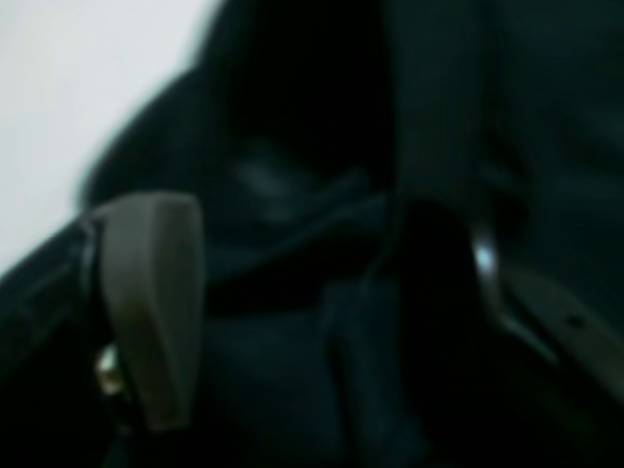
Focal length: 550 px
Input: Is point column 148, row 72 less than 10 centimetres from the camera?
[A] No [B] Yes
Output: [A]
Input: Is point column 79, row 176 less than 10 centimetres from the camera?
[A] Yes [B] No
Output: [B]
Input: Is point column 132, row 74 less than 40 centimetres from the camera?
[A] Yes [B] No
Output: [A]
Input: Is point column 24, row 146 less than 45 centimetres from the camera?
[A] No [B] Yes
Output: [B]
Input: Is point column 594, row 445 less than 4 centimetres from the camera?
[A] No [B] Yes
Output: [A]
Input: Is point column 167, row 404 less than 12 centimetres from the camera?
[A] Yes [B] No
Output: [A]
